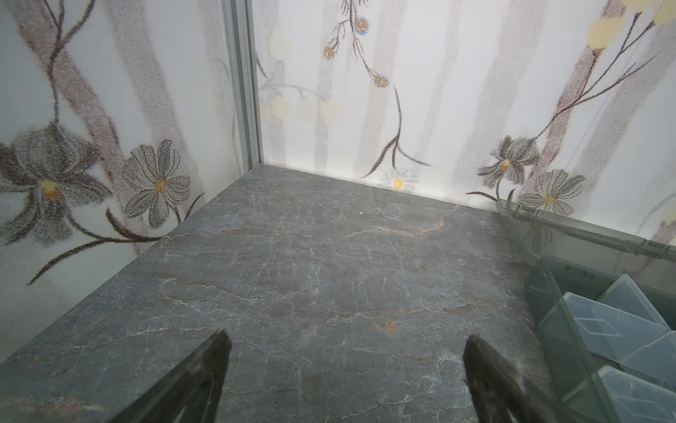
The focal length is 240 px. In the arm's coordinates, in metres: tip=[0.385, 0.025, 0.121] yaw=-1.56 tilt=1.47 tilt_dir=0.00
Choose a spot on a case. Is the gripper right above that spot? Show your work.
Case: pixel (611, 329)
Going straight down, the gripper lands: below the image
Offset right in the image ≈ 0.250 m
Offset up in the image ≈ 0.068 m
Image right, in the arm's axes = (cos(yaw), sin(yaw)) = (cos(-1.56), sin(-1.56)) = (0.011, -1.000)
Image up, in the arm's axes = (-sin(yaw), cos(yaw)) = (1.000, 0.011)
Move = offset right × image right + offset up × image up = 0.250 × (0.011, -1.000) + 0.068 × (1.000, 0.011) = (0.071, -0.249) m
New position = tip + move = (0.385, 0.025) + (0.071, -0.249) = (0.456, -0.224) m
Length of the move = √(0.071² + (-0.249)²) = 0.259 m
Lined up (within 0.02 m)? 0.259 ≥ 0.02, so no
